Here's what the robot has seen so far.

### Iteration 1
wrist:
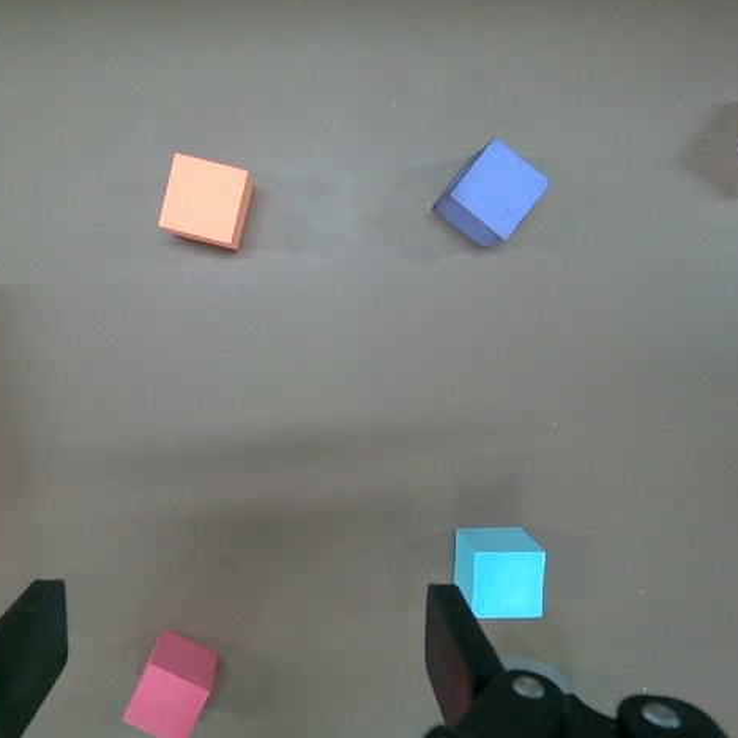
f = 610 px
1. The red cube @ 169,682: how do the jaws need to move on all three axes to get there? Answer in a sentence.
To touch the red cube @ 169,682, the robot must shift its gripper 9.2 centimetres left, 24.0 centimetres down and 33.9 centimetres forward.

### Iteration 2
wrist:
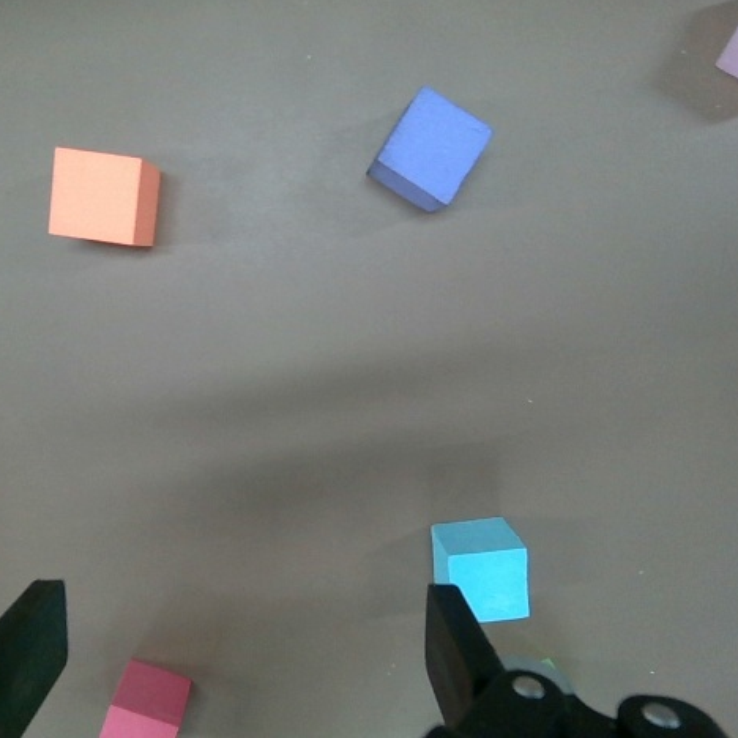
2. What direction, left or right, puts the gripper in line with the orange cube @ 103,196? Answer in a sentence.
For alignment with the orange cube @ 103,196, the direction of travel is left.
